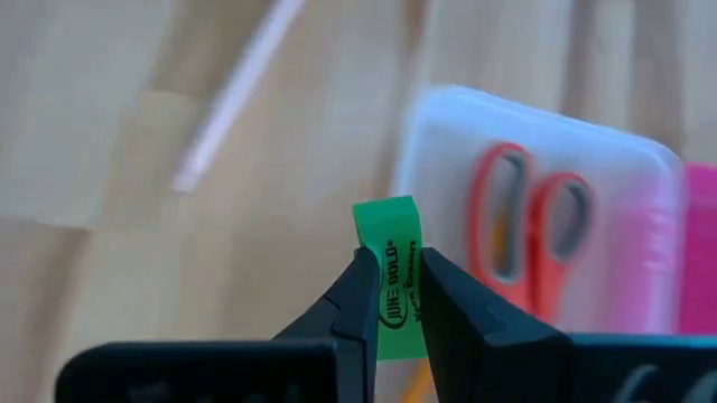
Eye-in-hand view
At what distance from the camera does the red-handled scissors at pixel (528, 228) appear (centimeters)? 17.6 centimeters
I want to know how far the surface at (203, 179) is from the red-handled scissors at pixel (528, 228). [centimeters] 15.7 centimeters
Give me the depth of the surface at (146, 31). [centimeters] 17.6 centimeters
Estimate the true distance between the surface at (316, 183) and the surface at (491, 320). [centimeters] 13.1 centimeters
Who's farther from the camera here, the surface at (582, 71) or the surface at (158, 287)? The surface at (582, 71)
